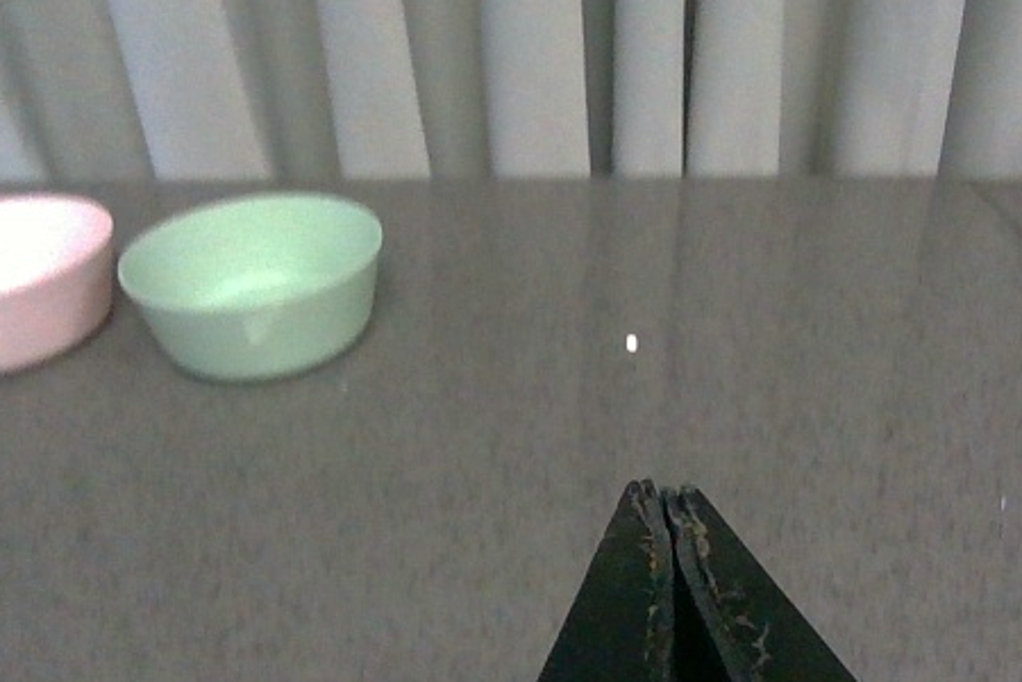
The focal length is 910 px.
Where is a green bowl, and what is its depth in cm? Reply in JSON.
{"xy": [278, 260], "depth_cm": 47.8}
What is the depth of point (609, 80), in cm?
60.7
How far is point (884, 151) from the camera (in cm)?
59.9
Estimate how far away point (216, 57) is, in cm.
58.3
